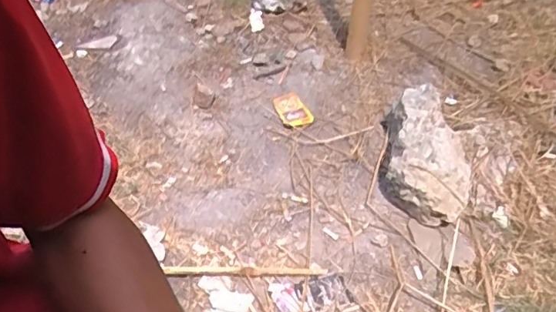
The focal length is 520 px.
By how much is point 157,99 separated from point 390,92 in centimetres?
54.5

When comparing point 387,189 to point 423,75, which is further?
point 423,75

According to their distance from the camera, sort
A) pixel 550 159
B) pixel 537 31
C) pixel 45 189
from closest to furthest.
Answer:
pixel 45 189 → pixel 550 159 → pixel 537 31

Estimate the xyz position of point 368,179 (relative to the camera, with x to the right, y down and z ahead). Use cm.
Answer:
(18.9, 5.0, 107.4)

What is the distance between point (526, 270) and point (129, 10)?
3.662ft

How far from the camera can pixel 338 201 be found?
103.8cm

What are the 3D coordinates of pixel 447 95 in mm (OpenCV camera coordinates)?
(394, -140, 1200)

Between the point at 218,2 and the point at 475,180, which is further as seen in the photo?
the point at 218,2

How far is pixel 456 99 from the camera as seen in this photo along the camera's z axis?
1191mm

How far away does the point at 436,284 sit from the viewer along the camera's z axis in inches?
36.01

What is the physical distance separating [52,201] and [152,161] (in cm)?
73.9

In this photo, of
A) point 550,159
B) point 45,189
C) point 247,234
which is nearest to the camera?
point 45,189

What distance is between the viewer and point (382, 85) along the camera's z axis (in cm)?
123.7

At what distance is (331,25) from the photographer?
1372 millimetres

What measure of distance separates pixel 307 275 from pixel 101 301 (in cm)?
56.0

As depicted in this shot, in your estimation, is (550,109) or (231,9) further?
(231,9)

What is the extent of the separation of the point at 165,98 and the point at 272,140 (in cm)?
27.6

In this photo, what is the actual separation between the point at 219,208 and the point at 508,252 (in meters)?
0.543

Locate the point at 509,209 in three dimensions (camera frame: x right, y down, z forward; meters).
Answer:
(0.454, 0.104, 1.015)

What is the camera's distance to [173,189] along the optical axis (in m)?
1.029

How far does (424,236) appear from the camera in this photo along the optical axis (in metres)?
0.974

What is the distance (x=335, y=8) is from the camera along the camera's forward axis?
1.379 metres

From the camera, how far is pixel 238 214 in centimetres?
99.7
